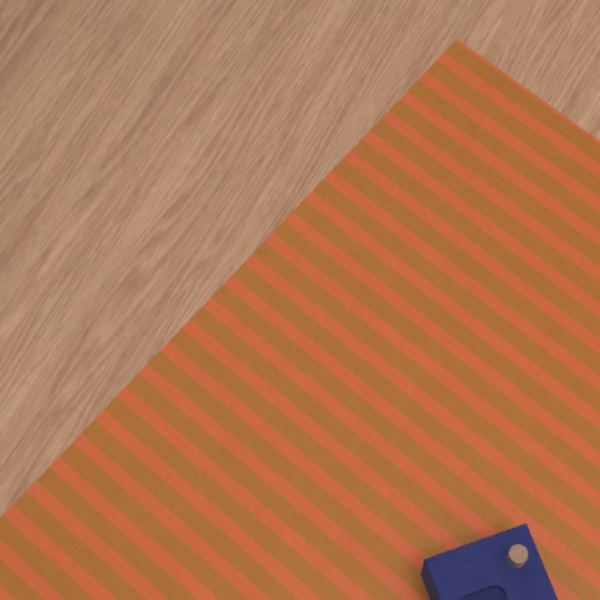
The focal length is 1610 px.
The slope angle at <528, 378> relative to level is 0°.
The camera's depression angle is 68°.
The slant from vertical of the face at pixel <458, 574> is 90°.
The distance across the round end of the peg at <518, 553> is 1.1 centimetres.
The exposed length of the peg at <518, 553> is 1.2 centimetres.
